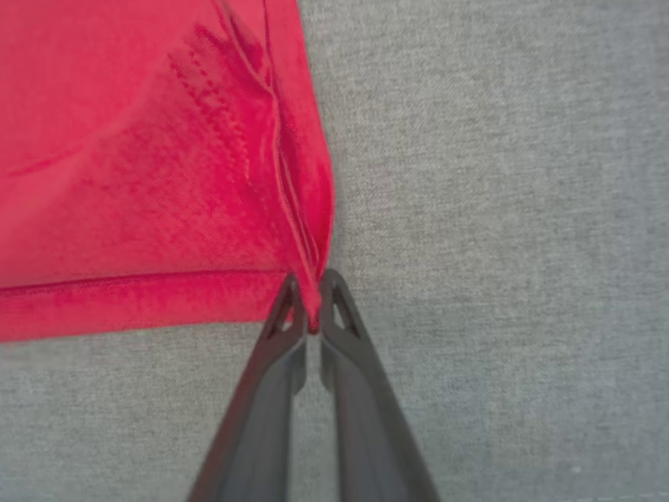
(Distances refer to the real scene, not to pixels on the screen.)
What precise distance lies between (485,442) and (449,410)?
16 millimetres

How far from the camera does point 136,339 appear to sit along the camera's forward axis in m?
0.117

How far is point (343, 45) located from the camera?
0.373ft

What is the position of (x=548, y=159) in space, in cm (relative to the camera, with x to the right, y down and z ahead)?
(6.1, -2.6, 11.3)

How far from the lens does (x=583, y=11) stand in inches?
4.47

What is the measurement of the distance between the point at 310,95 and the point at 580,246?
3.50 inches

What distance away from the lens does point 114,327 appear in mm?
117

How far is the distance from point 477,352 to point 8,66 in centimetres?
17.5

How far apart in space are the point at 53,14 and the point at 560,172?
16.4 cm

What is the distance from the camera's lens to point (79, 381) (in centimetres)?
12.0

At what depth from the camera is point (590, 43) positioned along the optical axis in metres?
0.113

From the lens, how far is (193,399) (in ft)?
0.390

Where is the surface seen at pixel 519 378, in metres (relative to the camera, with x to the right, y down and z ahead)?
(0.054, 0.038, 0.116)

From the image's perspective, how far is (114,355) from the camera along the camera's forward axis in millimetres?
118
